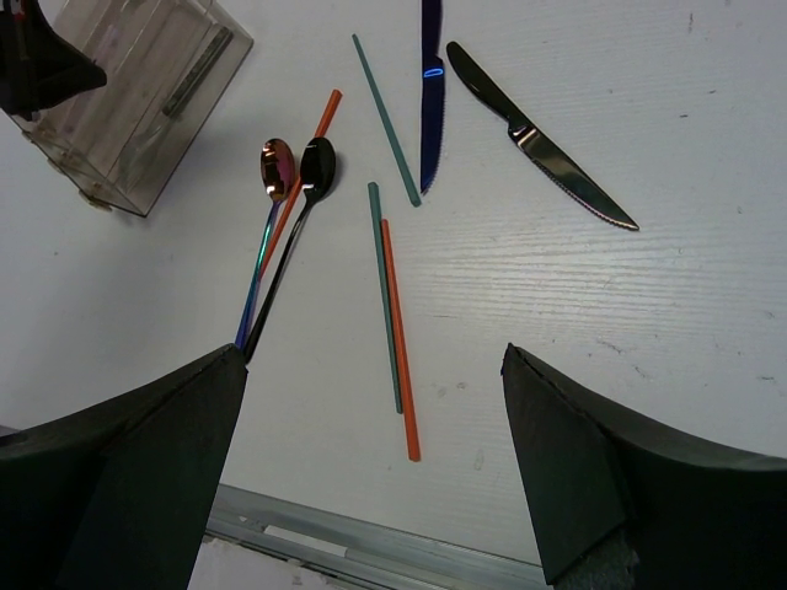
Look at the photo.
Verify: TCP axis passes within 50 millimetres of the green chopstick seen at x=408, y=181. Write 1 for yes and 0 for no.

0

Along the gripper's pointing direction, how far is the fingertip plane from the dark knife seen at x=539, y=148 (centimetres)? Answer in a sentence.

To be level with the dark knife seen at x=539, y=148, the gripper must still advance 22.2 centimetres.

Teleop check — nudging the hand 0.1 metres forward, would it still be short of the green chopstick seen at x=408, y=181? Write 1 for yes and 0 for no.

1

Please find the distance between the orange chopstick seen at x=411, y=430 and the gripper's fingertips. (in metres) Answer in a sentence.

The gap from the gripper tips to the orange chopstick seen at x=411, y=430 is around 0.213 metres.

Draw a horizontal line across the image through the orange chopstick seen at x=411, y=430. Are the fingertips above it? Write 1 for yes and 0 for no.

1.

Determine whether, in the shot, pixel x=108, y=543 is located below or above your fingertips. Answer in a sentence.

In the shot, pixel x=108, y=543 is below the fingertips.

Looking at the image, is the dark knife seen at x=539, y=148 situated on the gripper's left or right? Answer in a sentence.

Relative to the gripper, the dark knife seen at x=539, y=148 is on the right.

